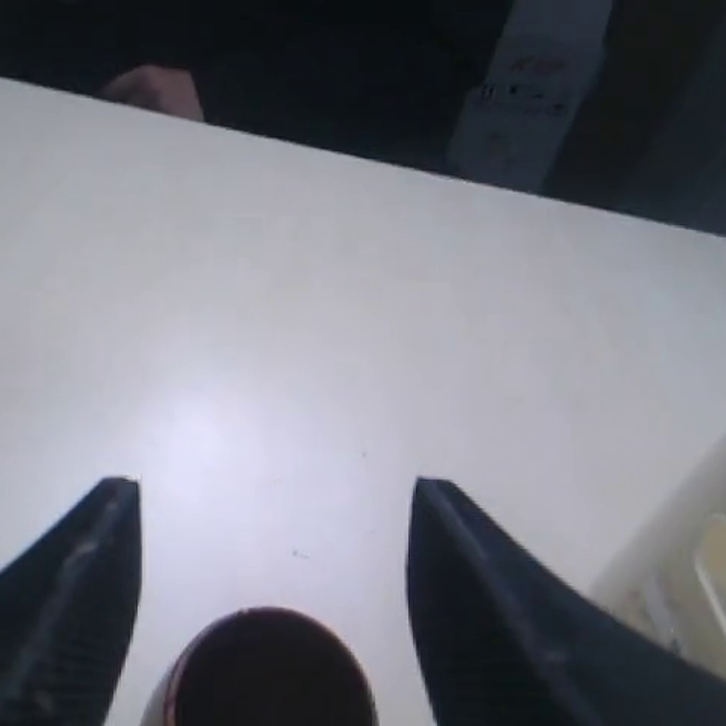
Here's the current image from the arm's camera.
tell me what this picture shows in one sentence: two dark gripper fingers reach over a mostly empty white table, with a dark round object between them and a pale container off to the right.
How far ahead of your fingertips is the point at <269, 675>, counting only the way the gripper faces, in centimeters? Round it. 11 cm
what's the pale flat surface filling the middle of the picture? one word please table
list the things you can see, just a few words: white table, dark round object, gripper fingers, pale container, part of a hand
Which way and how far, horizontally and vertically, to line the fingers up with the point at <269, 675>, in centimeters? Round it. 0 cm left and 14 cm down
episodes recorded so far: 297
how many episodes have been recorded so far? 297 episodes
